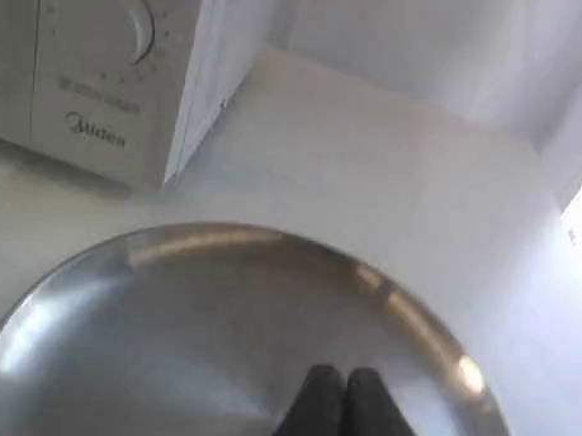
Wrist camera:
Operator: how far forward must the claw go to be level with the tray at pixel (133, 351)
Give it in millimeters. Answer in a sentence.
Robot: The approach depth from the fingertips to the tray at pixel (133, 351) is about 168 mm.
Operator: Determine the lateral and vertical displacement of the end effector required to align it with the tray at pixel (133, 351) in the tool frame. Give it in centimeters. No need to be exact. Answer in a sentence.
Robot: The in-plane displacement from the gripper axis to the tray at pixel (133, 351) amounts to 10 cm to the left and 8 cm down.
